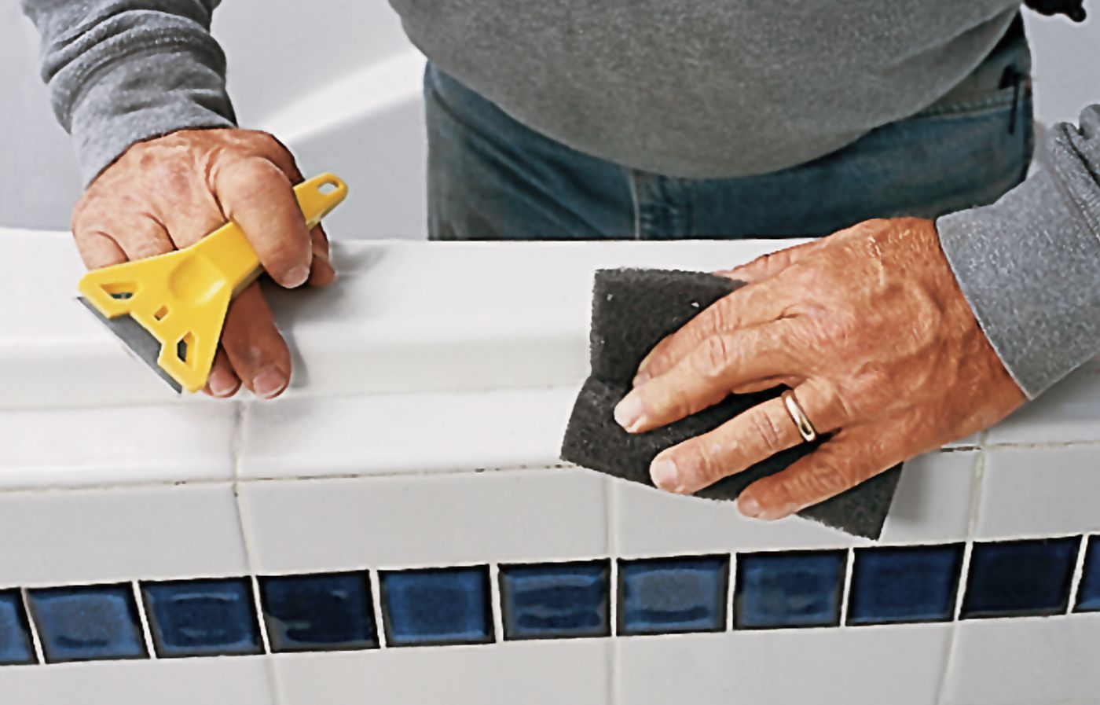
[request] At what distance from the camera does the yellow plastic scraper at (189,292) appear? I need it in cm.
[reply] 86.1 cm.
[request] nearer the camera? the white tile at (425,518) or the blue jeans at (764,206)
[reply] The white tile, it seems.
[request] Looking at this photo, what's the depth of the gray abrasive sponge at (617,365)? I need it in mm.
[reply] The camera is 856 mm from the gray abrasive sponge at (617,365).
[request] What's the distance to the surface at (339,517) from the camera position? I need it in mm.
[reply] That's 869 mm.
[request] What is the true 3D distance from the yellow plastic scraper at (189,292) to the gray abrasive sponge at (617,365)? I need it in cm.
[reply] It's about 18.4 cm.
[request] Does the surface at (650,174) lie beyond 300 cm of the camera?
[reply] No.
